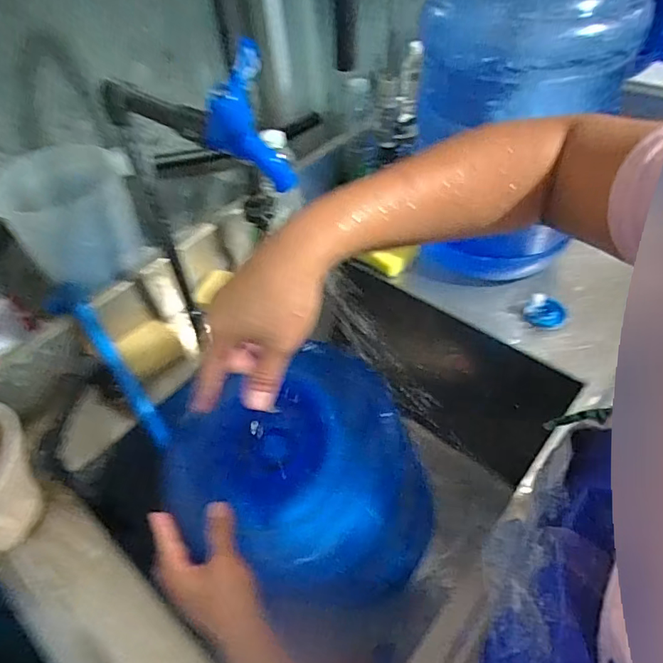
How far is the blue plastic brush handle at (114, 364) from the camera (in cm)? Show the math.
Opposite edges: (55, 289), (171, 438)
Real size ≈ 24.4 cm
Size in pixels = sqrt((171 - 55)^2 + (438 - 289)^2) = 189 px
Focal length ≈ 500 px
Depth = focal length * real size / size in pixels = 500 * 24.4 / 189 = 64.6 cm
